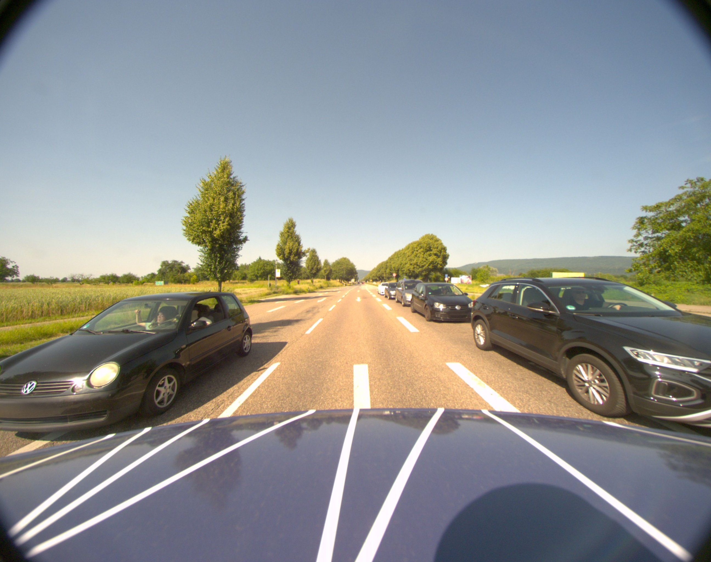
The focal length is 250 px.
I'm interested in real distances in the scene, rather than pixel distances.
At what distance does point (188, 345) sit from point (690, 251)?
34661 mm

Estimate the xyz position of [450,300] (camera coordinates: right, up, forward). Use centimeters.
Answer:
(346, -62, 923)

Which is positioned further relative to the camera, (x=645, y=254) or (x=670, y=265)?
(x=645, y=254)

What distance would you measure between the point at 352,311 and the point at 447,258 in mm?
72049

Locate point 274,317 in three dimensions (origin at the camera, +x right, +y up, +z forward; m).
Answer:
(-3.99, -1.62, 12.16)

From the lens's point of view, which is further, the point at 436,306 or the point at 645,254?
the point at 645,254

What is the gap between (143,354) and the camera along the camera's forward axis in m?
3.11

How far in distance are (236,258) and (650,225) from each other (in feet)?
122

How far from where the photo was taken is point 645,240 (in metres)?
24.9

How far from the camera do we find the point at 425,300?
979 centimetres

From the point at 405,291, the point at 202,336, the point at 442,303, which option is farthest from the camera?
the point at 405,291

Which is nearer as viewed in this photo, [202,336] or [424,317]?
[202,336]

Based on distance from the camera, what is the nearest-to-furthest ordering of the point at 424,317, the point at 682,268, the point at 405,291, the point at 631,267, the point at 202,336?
the point at 202,336 → the point at 424,317 → the point at 405,291 → the point at 682,268 → the point at 631,267

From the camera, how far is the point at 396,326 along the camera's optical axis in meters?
9.06

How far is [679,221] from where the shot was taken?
24472mm

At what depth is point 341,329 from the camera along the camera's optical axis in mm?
8751

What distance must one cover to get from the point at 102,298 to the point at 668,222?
45900 millimetres

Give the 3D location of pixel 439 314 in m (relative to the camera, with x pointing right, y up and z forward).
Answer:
(2.82, -1.04, 8.57)

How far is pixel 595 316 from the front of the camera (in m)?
4.14

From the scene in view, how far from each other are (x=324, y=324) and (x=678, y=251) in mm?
29552

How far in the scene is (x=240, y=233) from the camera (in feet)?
62.0

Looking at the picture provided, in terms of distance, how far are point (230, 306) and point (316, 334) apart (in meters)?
3.35

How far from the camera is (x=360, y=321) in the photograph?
10278 millimetres
